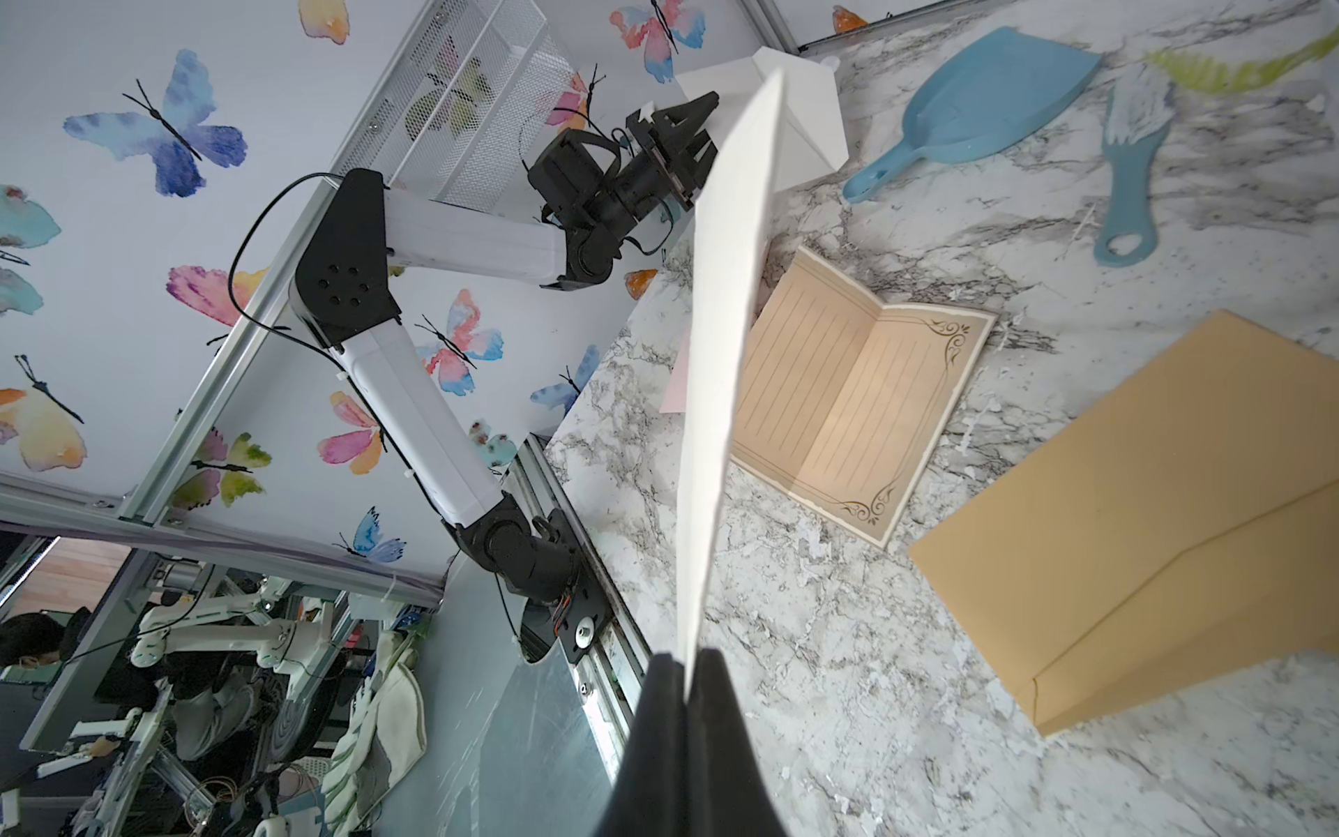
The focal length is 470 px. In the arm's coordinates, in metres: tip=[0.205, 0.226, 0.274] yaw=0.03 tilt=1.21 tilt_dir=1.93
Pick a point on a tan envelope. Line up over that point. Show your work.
Tan envelope: at (1160, 492)
Spot straight below the gripper: (989, 749)
Gap right in the picture ~ 0.121 m
Gap up in the picture ~ 0.106 m
Picture right, in the arm's axes = (cos(yaw), sin(yaw)) = (cos(0.03), sin(0.03)) = (1.000, 0.030)
Picture up, in the arm's axes = (-sin(yaw), cos(yaw)) = (-0.030, 1.000)
Move = gap right * picture right + gap up * picture up = 0.121 * (1.000, 0.030) + 0.106 * (-0.030, 1.000) = (0.118, 0.110) m
Goal = tip + move = (0.205, 0.226) + (0.118, 0.110) = (0.323, 0.336) m
Distance to move = sqrt(0.118**2 + 0.110**2) = 0.161 m
Lined up to begin with (within 0.02 m)? 0.161 >= 0.02, so no
